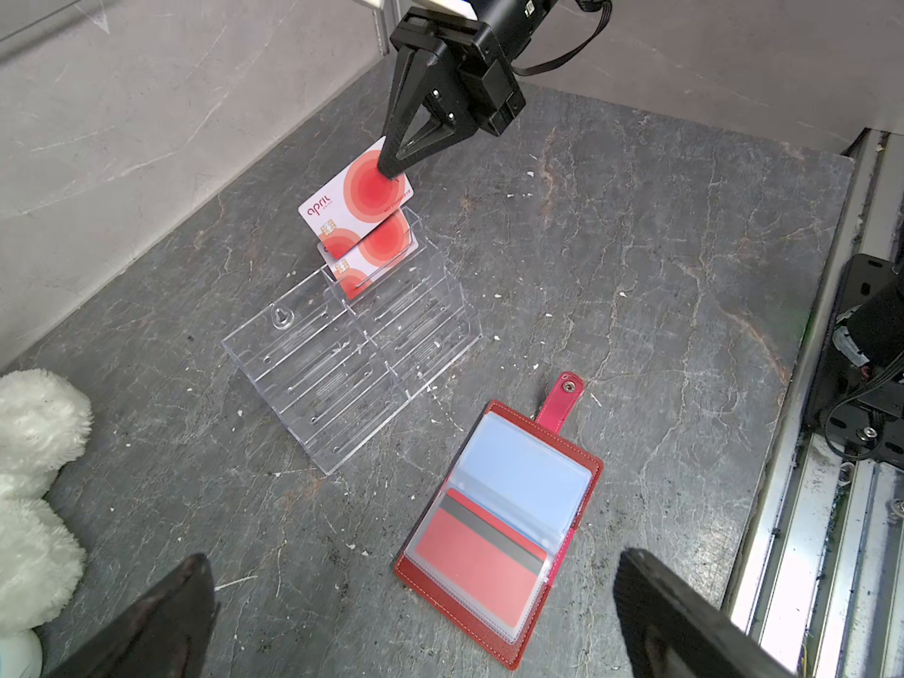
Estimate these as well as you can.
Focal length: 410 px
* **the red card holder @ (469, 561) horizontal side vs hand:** right
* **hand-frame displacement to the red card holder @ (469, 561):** right: 4.2 cm, down: 18.4 cm, forward: 14.5 cm
